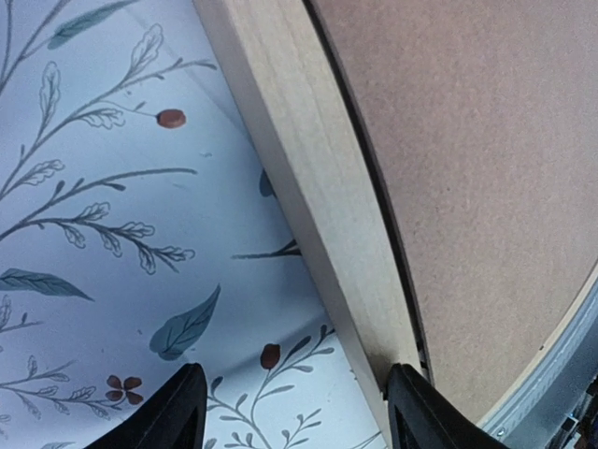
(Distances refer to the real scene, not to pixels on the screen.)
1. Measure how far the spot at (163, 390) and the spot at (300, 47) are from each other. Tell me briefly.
Around 0.092 m.
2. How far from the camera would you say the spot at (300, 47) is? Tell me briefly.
0.063 m.
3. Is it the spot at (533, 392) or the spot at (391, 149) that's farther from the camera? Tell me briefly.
The spot at (533, 392) is the more distant one.
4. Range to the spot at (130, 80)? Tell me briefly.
The camera is 0.073 m from the spot at (130, 80).
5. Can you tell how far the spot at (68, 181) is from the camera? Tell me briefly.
The camera is 0.072 m from the spot at (68, 181).
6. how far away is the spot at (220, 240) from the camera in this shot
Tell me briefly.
About 0.092 m.
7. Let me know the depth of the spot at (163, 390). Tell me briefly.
The depth is 0.073 m.
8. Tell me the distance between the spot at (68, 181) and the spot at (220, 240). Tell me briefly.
I'd say 0.048 m.
